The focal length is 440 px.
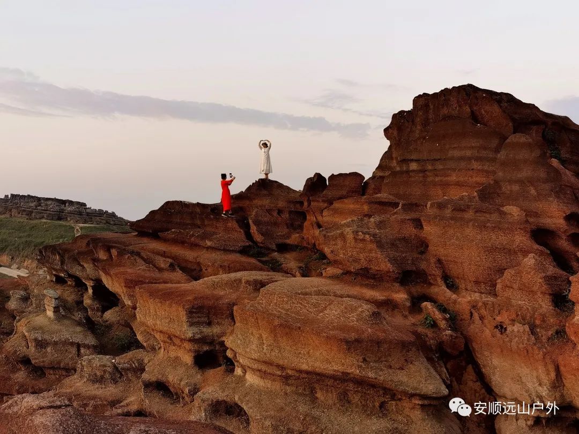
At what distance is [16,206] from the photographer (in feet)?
196

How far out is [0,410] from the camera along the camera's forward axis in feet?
28.4

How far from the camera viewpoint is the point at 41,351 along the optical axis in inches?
734

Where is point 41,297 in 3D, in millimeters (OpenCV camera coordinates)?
(-13399, 4331, 23906)

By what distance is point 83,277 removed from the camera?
23.2 metres

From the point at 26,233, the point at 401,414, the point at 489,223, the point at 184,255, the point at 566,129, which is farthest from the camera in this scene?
the point at 26,233

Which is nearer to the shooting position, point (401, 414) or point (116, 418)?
point (116, 418)

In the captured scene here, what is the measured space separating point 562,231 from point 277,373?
957 cm

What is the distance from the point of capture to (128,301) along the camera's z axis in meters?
18.3

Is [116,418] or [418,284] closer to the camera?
[116,418]

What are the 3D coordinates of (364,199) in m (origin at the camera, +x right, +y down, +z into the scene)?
(3.15, -0.73, 18.52)

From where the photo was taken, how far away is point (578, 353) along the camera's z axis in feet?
35.4

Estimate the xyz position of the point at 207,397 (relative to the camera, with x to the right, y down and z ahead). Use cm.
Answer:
(-233, 515, 1262)

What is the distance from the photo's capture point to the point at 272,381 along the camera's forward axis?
1226 cm

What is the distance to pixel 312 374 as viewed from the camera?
1164 centimetres

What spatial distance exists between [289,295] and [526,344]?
6.45 metres

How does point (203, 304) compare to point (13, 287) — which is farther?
point (13, 287)

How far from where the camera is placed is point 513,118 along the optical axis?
16891mm

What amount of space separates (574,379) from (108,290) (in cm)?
2110

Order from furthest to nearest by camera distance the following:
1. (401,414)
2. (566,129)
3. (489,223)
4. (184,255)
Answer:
(184,255), (566,129), (489,223), (401,414)

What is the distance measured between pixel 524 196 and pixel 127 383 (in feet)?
50.6

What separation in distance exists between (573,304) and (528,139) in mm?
5817

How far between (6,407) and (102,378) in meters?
8.30
